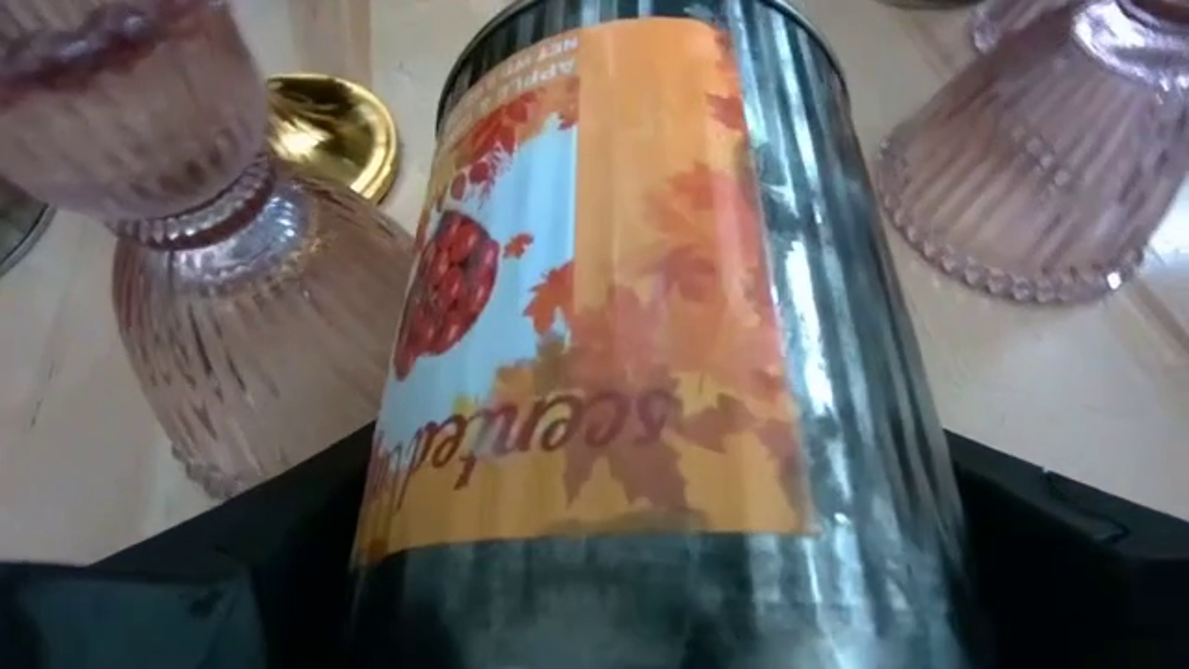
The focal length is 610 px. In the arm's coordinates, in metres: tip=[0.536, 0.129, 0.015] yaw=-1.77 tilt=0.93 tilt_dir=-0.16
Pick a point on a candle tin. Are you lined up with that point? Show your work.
Candle tin: pixel (641, 298)
Where the gripper would land if lowered vertically: (650, 434)
Offset right in the picture ≈ -0.003 m
Offset up in the picture ≈ -0.004 m
Picture right, in the arm's axes = (cos(yaw), sin(yaw)) = (cos(-1.77), sin(-1.77)) = (-0.198, -0.980)
Picture up, in the arm's axes = (-sin(yaw), cos(yaw)) = (0.980, -0.198)
Move = offset right × picture right + offset up × picture up = -0.003 × (-0.198, -0.980) + (-0.004) × (0.980, -0.198) = (-0.003, 0.004) m
Target = tip + move = (0.536, 0.129) + (-0.003, 0.004) = (0.533, 0.133) m
Length of the move = √((-0.003)² + 0.004²) = 0.005 m
Lined up (within 0.02 m)? 0.005 < 0.02, so yes
